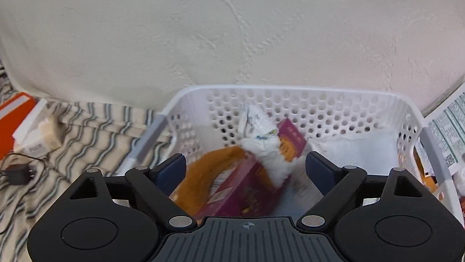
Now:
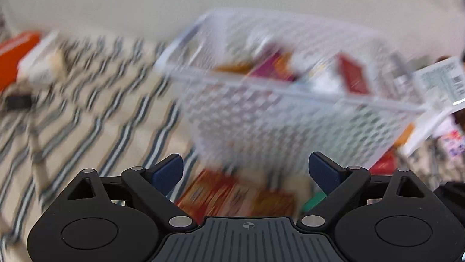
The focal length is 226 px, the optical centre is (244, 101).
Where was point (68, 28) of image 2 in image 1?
[63, 88]
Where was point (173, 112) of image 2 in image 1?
hidden
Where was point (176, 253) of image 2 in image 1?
on the gripper
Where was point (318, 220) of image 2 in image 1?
on the gripper
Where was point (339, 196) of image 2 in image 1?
on the gripper
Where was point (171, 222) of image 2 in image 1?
on the gripper
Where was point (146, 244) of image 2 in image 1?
on the gripper
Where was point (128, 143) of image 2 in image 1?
hidden
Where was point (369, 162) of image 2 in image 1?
out of view
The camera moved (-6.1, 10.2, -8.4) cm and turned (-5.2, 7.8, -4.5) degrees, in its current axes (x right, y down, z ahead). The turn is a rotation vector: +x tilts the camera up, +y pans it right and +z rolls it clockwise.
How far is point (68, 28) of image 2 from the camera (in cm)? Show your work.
In image 1: (63, 88)
Lens distortion: too large to triangulate
Depth by eye: about 53.2 cm
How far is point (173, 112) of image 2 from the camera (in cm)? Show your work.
In image 1: hidden, so can't triangulate
Depth by eye: about 38.5 cm
